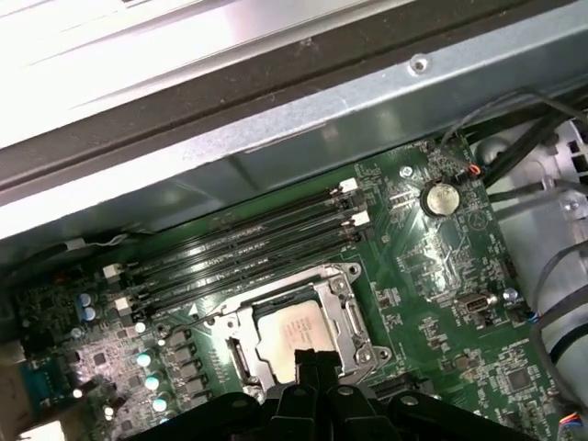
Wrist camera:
(1) Camera-to-pixel 80,398 range?
1. 40 centimetres
2. 22 centimetres
3. 7 centimetres
4. 12 centimetres
Solution: 2
(2) How much greater is the camera distance to the cpu cover at 342,317 than to pixel 393,56?
1. 14 centimetres
2. 20 centimetres
Solution: 1
(3) How much extra distance from the camera does pixel 39,50 have compared with pixel 409,42?
1. 6 centimetres
2. 17 centimetres
3. 10 centimetres
4. 3 centimetres
Solution: 2
(4) Does pixel 553,249 lie beyond 10 centimetres of the camera?
1. Yes
2. No
Solution: 1
(5) From this vantage point, how far off is pixel 585,130?
1. 22 centimetres
2. 11 centimetres
Solution: 1
